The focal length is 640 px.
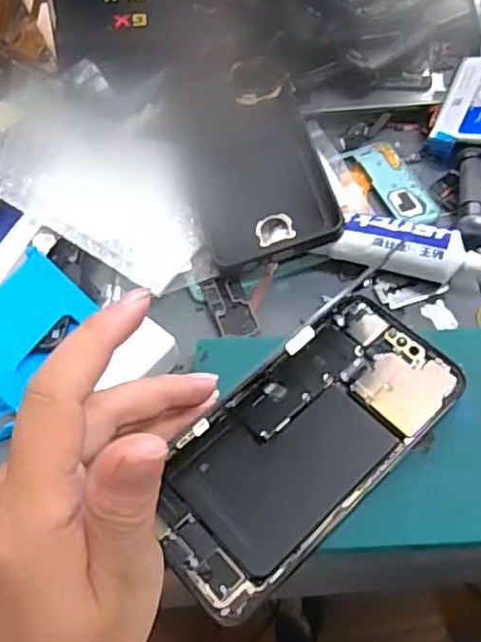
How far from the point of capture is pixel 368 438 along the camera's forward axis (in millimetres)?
297

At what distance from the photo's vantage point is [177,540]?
281 mm

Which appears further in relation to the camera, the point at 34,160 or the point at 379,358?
the point at 34,160

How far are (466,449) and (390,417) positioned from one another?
39 millimetres

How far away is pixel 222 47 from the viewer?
440 millimetres

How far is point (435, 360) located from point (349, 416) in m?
0.052

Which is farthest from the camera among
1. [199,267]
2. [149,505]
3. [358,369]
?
[199,267]

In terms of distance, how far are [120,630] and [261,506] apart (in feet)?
0.271

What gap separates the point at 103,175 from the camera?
0.396m

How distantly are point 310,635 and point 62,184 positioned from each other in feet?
1.894

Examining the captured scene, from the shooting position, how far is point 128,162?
0.403 m

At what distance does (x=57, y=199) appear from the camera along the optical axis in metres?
0.379

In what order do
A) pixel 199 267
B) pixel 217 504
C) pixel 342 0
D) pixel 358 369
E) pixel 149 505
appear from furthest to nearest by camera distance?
1. pixel 342 0
2. pixel 199 267
3. pixel 358 369
4. pixel 217 504
5. pixel 149 505

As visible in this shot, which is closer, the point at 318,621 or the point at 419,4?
the point at 419,4

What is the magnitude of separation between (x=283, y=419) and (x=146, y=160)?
19.6 centimetres

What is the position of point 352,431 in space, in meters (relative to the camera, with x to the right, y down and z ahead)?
(0.052, 0.052, 0.300)

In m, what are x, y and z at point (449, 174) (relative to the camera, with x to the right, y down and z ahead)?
(0.137, -0.096, 0.413)

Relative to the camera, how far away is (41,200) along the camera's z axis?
1.237 feet

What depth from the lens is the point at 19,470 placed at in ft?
0.690

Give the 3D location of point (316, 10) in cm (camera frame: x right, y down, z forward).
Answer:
(5.2, -21.4, 43.3)

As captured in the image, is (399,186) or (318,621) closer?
(399,186)

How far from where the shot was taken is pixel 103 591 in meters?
0.217
